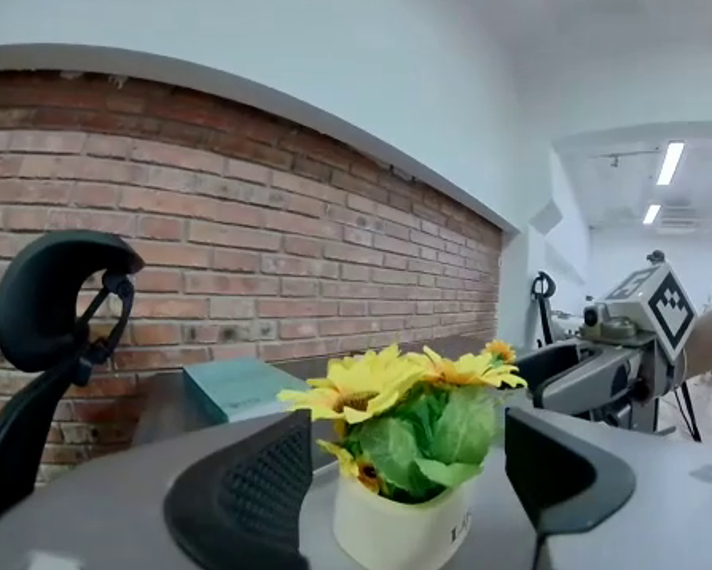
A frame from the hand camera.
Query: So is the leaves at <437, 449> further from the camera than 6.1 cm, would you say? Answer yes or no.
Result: Yes
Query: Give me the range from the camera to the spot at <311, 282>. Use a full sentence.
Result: From the viewpoint of this photo, the spot at <311, 282> is 71 cm away.
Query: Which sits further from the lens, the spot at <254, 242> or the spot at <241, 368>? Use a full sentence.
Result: Between the spot at <241, 368> and the spot at <254, 242>, the more distant from the lens is the spot at <254, 242>.
